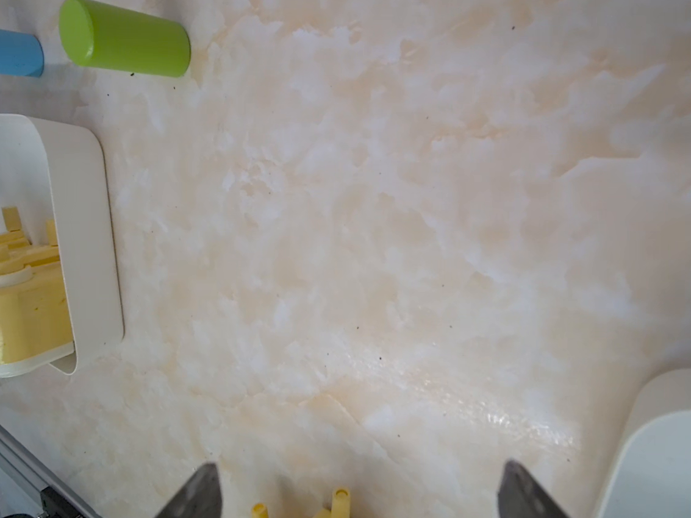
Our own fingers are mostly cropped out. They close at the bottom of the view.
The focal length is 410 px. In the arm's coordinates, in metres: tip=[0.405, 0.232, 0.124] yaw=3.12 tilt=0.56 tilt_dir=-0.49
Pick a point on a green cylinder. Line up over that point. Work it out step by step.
Green cylinder: at (110, 37)
Going straight down, the gripper lands at: (479, 328)
Error right in the image ~ -0.179 m
Error up in the image ~ 0.126 m
Image right, in the arm's axes = (cos(yaw), sin(yaw)) = (cos(3.12), sin(3.12)) = (-1.000, 0.022)
Image up, in the arm's axes = (-sin(yaw), cos(yaw)) = (-0.022, -1.000)
Move = error right * image right + error up * image up = -0.179 * (-1.000, 0.022) + 0.126 * (-0.022, -1.000) = (0.176, -0.130) m
New position = tip + move = (0.405, 0.232) + (0.176, -0.130) = (0.581, 0.102) m
Distance to move = sqrt(0.176**2 + (-0.130)**2) = 0.219 m
Lined up already (within 0.02 m)? 0.219 >= 0.02, so no
